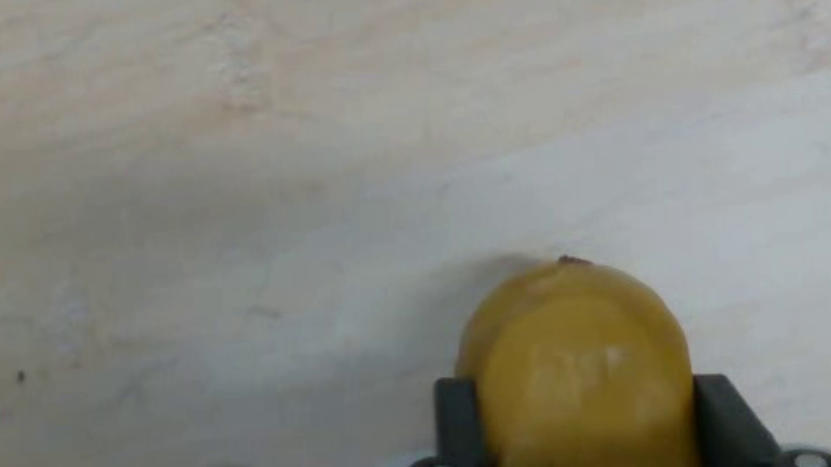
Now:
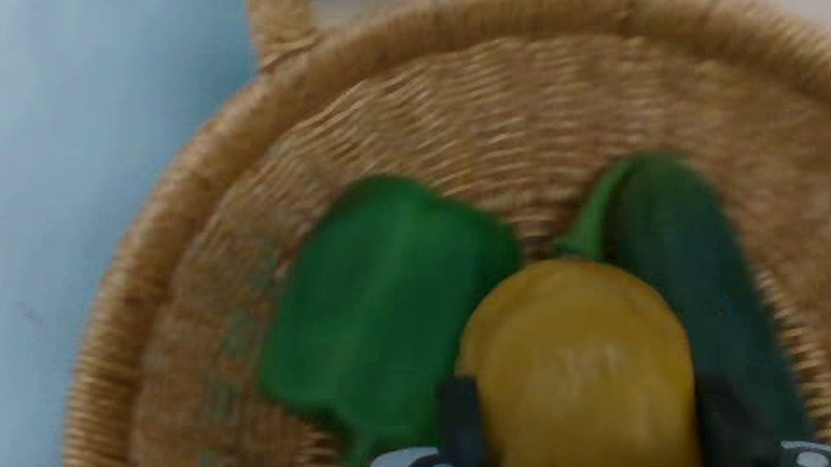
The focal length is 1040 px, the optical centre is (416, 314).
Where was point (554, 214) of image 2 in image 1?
out of view
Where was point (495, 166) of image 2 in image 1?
out of view
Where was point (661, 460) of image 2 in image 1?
moved
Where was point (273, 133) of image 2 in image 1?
out of view
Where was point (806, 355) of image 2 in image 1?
out of view
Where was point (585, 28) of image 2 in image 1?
out of view
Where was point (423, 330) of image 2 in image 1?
out of view
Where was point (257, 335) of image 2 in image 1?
out of view
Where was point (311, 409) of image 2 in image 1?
out of view
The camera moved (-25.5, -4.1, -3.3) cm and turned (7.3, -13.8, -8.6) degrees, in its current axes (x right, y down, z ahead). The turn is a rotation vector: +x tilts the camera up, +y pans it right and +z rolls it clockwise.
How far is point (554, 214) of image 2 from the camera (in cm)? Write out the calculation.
Same point in image 1: out of view, so can't triangulate
Depth ≈ 32.8 cm
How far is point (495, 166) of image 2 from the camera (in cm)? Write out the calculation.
Same point in image 1: out of view, so can't triangulate
Depth ≈ 32.7 cm
